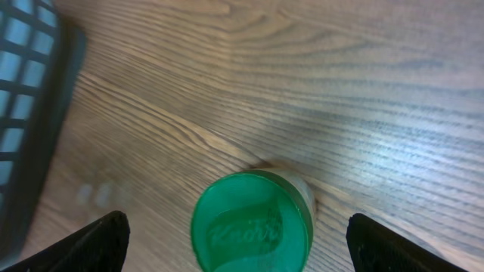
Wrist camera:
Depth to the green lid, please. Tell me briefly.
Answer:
Maybe 4.9 in.
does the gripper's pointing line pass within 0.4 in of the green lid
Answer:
No.
